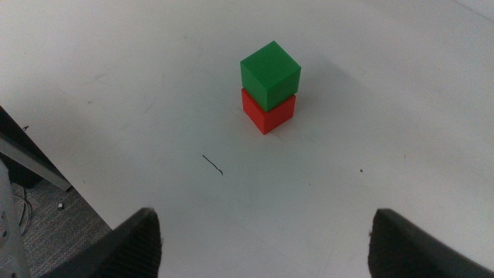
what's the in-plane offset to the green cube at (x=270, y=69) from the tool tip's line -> Go 19 mm to the right and 13 mm up.
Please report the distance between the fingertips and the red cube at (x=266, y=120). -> Something like 320 mm.
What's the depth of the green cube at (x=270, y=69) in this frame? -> I'd estimate 384 mm.
